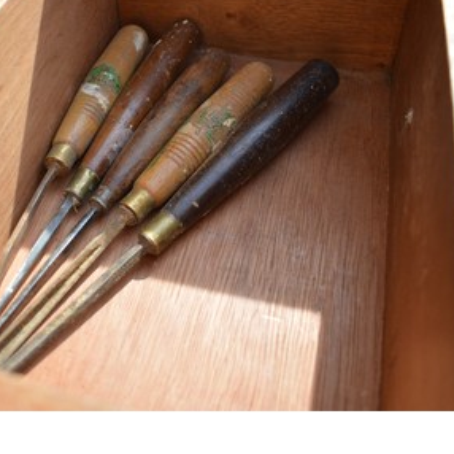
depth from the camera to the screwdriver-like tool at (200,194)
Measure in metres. 0.495m.
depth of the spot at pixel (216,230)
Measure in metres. 0.504m.
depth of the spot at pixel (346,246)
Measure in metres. 0.493m.
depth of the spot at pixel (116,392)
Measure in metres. 0.452m.
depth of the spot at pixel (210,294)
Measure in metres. 0.481m.
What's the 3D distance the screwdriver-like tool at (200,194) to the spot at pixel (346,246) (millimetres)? 71mm.
